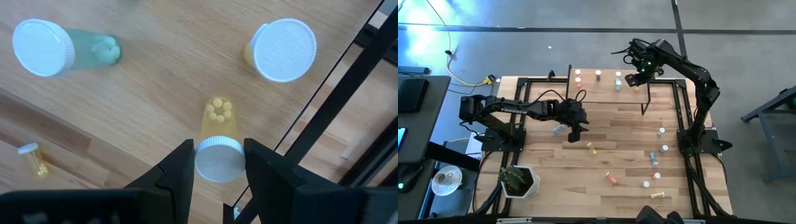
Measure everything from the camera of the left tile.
how long is the green bottle near column 40, row 39 actually, not in the image
(in centimeters) Reply in plain English.
close to 5.6cm

Please report the distance between the lens and the green bottle near column 40, row 39. (in centimeters) Reply in plain English.
Its depth is about 9.0cm.

